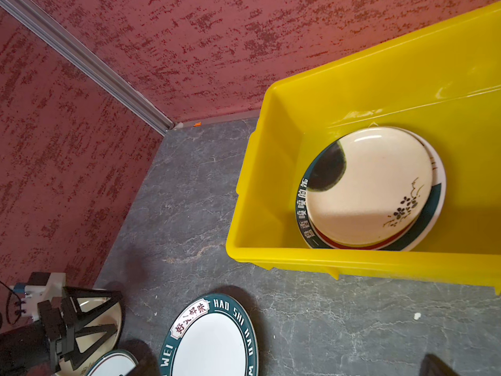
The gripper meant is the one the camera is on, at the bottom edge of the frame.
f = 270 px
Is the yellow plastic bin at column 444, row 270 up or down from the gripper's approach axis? down
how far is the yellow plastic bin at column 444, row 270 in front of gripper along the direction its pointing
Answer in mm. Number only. 95
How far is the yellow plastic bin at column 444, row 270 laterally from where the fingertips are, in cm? right: 11.3
